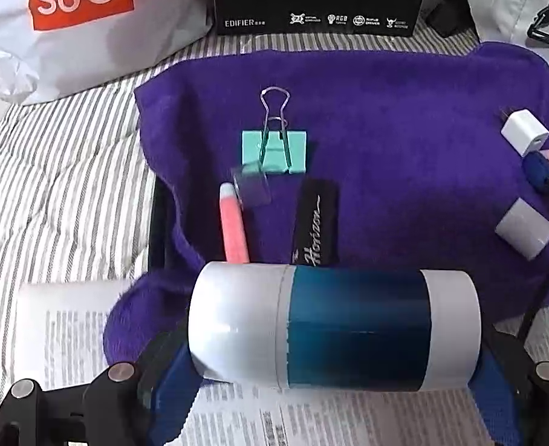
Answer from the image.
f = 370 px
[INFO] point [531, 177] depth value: 0.232 metres
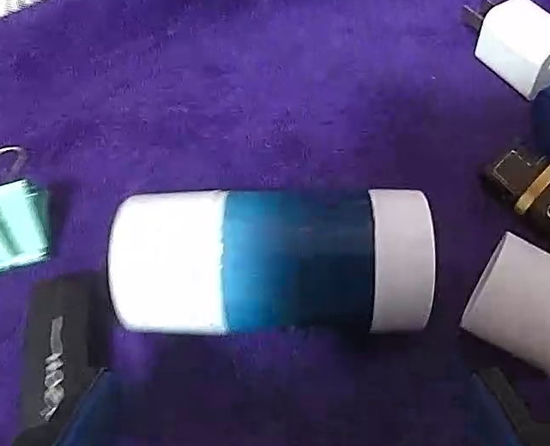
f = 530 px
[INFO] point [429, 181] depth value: 0.165 metres
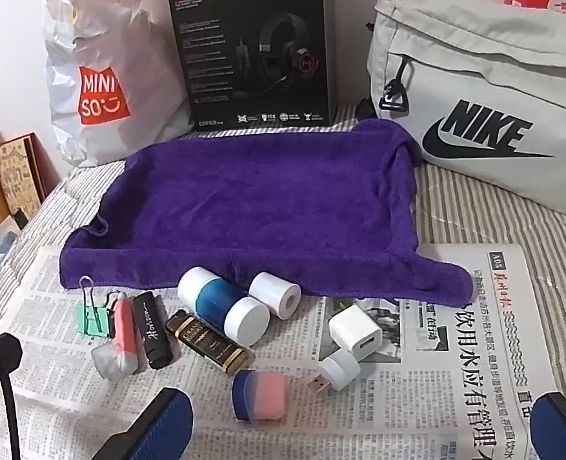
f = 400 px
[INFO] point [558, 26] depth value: 0.312 metres
